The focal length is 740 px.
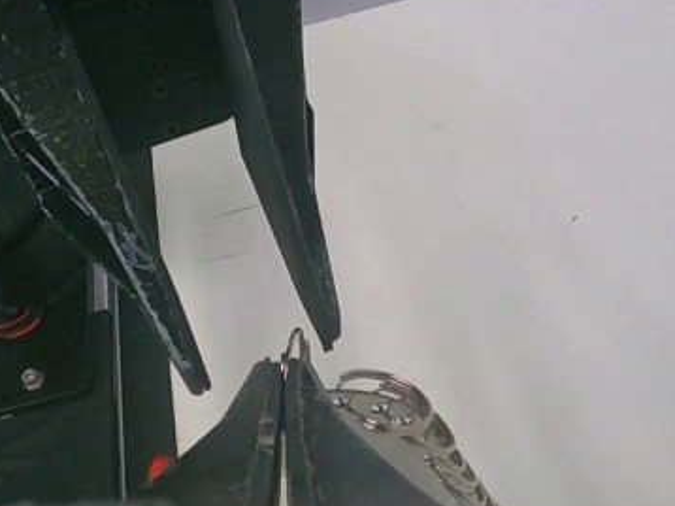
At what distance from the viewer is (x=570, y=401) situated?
0.397 meters

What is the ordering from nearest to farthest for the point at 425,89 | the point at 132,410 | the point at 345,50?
the point at 132,410 → the point at 425,89 → the point at 345,50

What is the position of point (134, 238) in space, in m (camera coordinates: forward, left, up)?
(0.150, 0.042, 0.003)

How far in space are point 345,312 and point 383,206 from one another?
91mm

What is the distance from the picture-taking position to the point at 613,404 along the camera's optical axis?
1.289 ft

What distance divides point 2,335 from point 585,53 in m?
0.473

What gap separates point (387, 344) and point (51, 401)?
0.672 ft

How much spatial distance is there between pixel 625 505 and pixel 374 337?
0.160m

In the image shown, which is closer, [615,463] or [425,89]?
[615,463]

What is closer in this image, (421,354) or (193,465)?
(193,465)

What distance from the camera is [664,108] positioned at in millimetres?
533

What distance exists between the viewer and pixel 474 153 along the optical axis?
1.739 ft

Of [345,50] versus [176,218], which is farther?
[345,50]

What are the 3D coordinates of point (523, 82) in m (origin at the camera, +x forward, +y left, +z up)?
(0.573, -0.140, 0.128)

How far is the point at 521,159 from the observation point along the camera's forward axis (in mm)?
521

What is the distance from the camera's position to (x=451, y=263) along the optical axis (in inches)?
18.47

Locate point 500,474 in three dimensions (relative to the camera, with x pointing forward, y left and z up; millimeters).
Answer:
(375, -83, -113)

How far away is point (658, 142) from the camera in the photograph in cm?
51.4

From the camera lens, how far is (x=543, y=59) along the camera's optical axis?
58.8 cm

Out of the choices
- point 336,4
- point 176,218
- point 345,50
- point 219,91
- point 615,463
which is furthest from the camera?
point 336,4

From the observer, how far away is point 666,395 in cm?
39.2

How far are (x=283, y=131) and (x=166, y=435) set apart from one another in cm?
30.3

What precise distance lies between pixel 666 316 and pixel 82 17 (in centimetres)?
36.6
